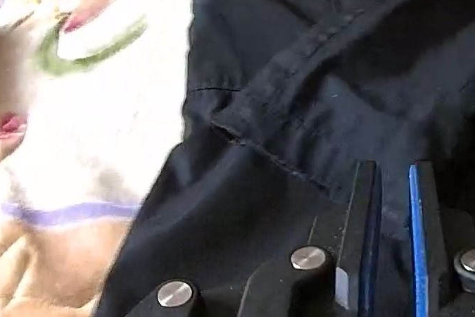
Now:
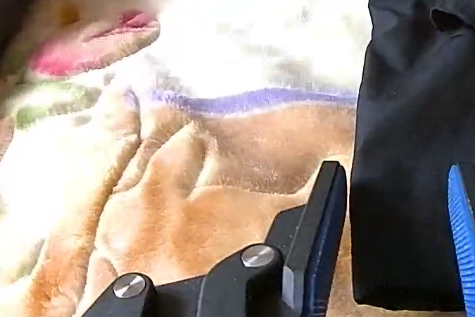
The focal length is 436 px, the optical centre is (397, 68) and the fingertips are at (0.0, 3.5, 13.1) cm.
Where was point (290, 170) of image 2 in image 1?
[82, 286]
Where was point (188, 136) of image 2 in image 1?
[18, 249]
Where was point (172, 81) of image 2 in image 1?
[20, 193]
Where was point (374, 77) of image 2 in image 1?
[157, 196]
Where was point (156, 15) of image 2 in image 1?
[26, 117]
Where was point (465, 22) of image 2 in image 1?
[236, 135]
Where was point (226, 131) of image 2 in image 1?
[45, 245]
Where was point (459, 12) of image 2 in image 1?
[230, 125]
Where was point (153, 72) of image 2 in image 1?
[9, 183]
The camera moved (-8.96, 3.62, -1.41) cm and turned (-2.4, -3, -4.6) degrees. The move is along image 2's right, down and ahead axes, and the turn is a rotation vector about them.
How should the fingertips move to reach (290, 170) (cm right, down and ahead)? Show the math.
Same point in image 1: (82, 286)
Lens distortion: too large to triangulate
Estimated depth ~ 15.1 cm
Right of the camera ~ -3.9 cm
Down from the camera ~ 3.7 cm
Offset = (right, down, depth) - fingertips = (-3.9, 3.7, 15.1) - (0.0, 3.5, 13.1) = (-3.9, 0.2, 2.0) cm
If I closed now, would that point be between the fingertips? no
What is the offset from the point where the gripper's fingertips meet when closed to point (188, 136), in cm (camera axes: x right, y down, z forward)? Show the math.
Same point in image 1: (18, 249)
Lens distortion: too large to triangulate
Estimated depth ~ 15.3 cm
Right of the camera ~ -8.1 cm
Down from the camera ~ 2.6 cm
Offset = (right, down, depth) - fingertips = (-8.1, 2.6, 15.3) - (0.0, 3.5, 13.1) = (-8.1, -0.9, 2.2) cm
If I closed now, would that point be between the fingertips? no
